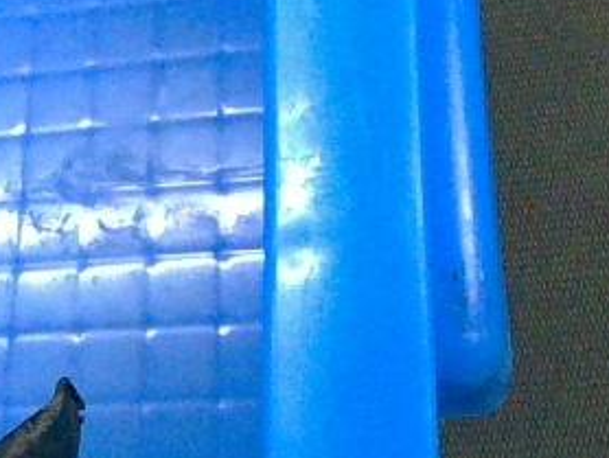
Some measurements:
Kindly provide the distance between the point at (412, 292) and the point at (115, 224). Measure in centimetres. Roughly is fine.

20

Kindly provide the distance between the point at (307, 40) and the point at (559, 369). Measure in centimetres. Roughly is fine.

17

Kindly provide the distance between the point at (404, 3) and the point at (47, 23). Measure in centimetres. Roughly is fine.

22

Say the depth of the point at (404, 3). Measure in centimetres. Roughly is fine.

8

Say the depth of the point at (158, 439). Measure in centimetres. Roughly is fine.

24

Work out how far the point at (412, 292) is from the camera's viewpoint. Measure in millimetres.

73

